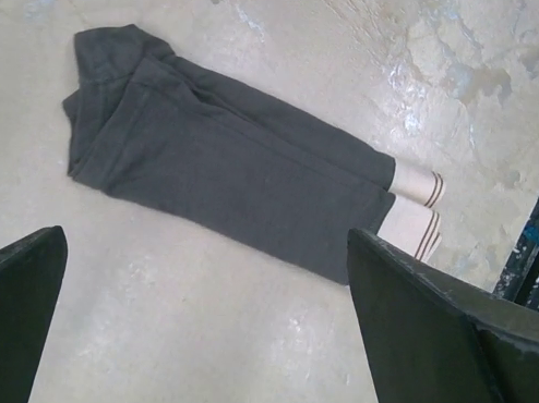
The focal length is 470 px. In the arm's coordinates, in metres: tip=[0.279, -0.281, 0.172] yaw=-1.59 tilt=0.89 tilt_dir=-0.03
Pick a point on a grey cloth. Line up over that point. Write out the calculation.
Grey cloth: pixel (191, 146)
Going straight down, the gripper lands at: (211, 211)
Error right in the picture ~ -0.013 m
Error up in the picture ~ 0.041 m
Picture right, in the arm's axes = (cos(yaw), sin(yaw)) = (cos(-1.59), sin(-1.59)) = (-0.019, -1.000)
Picture up, in the arm's axes = (-sin(yaw), cos(yaw)) = (1.000, -0.019)
Move = error right * picture right + error up * picture up = -0.013 * (-0.019, -1.000) + 0.041 * (1.000, -0.019) = (0.041, 0.012) m
Goal = tip + move = (0.279, -0.281) + (0.041, 0.012) = (0.320, -0.269) m
Length of the move = sqrt(0.041**2 + 0.012**2) = 0.043 m
Already lined up (within 0.02 m)? 0.043 >= 0.02, so no
